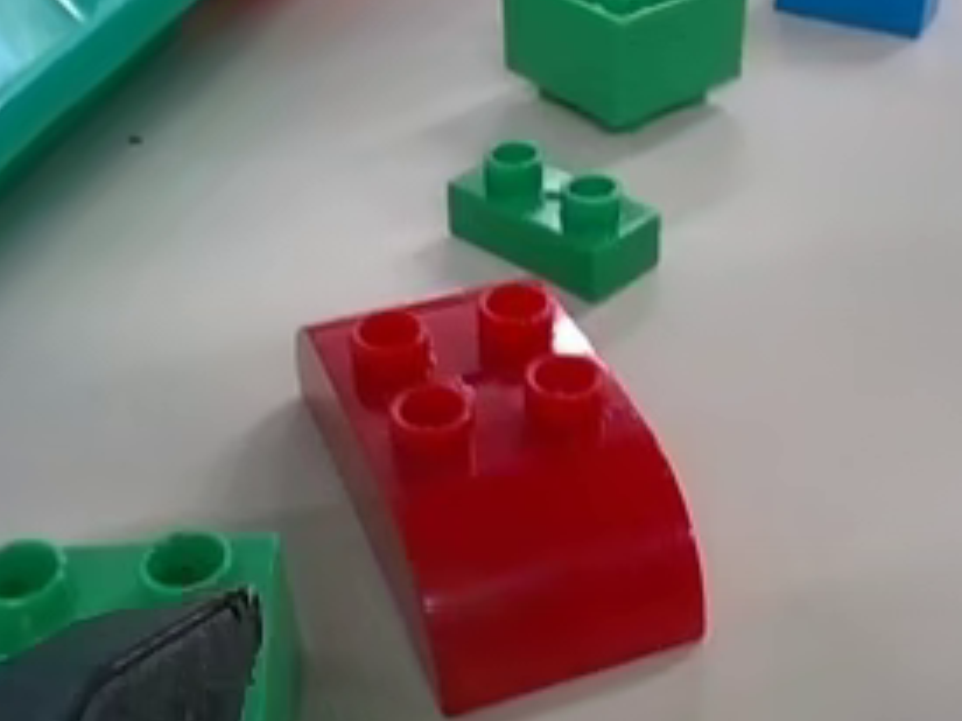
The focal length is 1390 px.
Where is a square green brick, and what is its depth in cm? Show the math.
Position in the image: (554, 222)
Endpoints: (468, 175), (651, 264)
Size in the image = sqrt((651 - 468)^2 + (264 - 175)^2) = 203 px
Real size: about 3.2 cm
Depth = focal length * real size / size in the image = 1390 * 3.2 / 203 = 21.9 cm
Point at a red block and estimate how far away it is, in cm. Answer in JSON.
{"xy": [508, 481], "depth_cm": 14.7}
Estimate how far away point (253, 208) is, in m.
0.223
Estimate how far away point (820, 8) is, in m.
0.275
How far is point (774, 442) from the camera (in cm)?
18.0
